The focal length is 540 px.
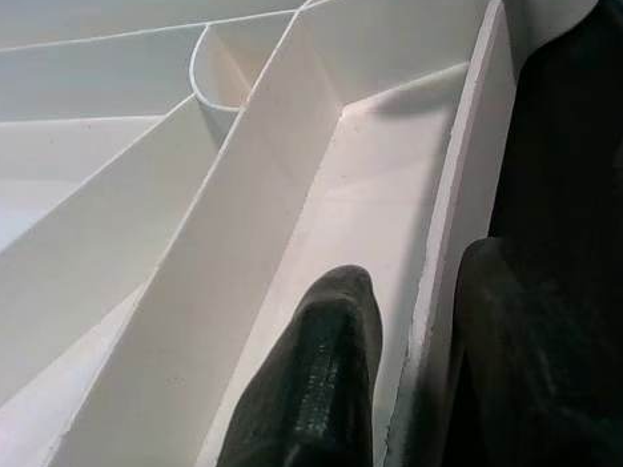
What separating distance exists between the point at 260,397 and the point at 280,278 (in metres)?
0.08

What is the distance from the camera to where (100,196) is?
16.3 centimetres

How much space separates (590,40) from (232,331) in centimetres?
13.9

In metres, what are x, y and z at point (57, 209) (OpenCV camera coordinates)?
(-0.070, -0.007, 0.157)

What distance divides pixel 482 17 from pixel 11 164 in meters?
0.22

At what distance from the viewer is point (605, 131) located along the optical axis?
0.458ft

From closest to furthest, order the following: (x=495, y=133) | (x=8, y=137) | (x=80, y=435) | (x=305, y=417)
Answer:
(x=305, y=417) → (x=80, y=435) → (x=495, y=133) → (x=8, y=137)

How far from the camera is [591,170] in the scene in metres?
0.13

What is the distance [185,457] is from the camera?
0.12 meters

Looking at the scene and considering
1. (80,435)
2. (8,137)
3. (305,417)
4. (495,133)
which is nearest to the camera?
(305,417)

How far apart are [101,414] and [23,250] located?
7.2 cm

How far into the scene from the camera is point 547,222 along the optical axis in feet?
0.42

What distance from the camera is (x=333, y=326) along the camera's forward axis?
0.240ft

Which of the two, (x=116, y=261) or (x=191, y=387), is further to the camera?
(x=116, y=261)

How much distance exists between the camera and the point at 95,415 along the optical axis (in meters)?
0.10

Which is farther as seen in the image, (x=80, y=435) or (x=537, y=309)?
(x=80, y=435)

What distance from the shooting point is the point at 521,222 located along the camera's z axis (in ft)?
0.43

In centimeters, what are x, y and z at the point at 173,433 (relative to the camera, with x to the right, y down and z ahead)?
(-2.8, 4.2, 11.6)

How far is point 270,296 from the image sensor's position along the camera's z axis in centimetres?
14.9

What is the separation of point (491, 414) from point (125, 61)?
0.20 meters

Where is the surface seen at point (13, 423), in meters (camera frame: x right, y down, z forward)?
(-0.082, 0.053, 0.158)
